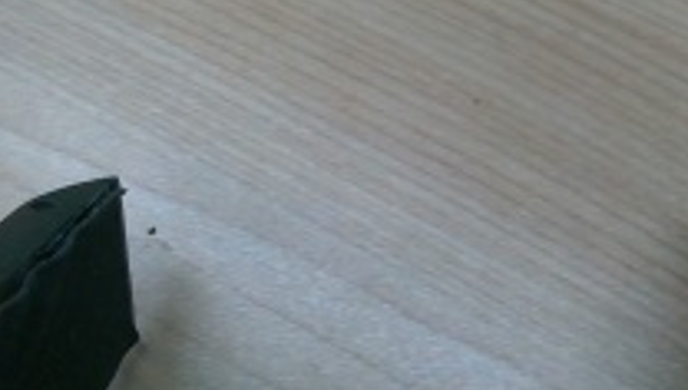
What is the distance between the camera and point [415, 342]?
Options: 10.3 centimetres | 2.9 centimetres | 4.5 centimetres | 6.8 centimetres

10.3 centimetres

Point [305, 28] vs point [289, 381]: is the first one nearer the camera?
Options: Yes | No

No

Now find how far point [461, 246] is from point [305, 28].
Options: 2.3 centimetres | 4.6 centimetres

4.6 centimetres

Checking: how far is point [448, 147] from my camera right now?
Options: 11.3 centimetres | 22.1 centimetres

11.3 centimetres

What is the distance between the camera and point [461, 246]?
Options: 10.8 centimetres | 16.0 centimetres

10.8 centimetres

What distance separates point [90, 110] from the camera?
Options: 11.8 centimetres | 5.8 centimetres

11.8 centimetres

